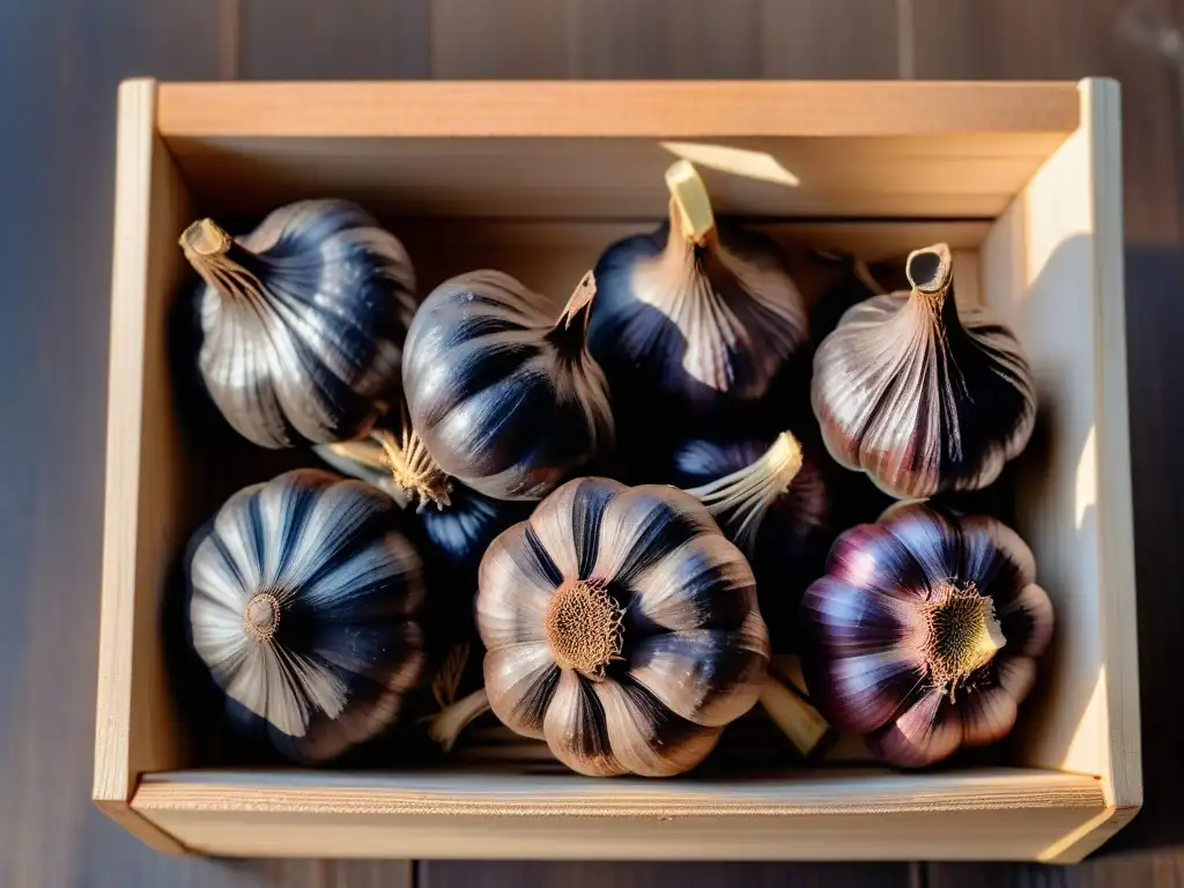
Tell me which of point (680, 453) and the garlic bulb at (620, 628) is more distant from the lens.
point (680, 453)
I want to know how far the black garlic bulb at (306, 611) is from the camera. Give it in cm.
around 34.2 centimeters
Checking: how far is the crate bottom plank at (622, 811) from my camera right now in cm?
around 33.5 centimeters
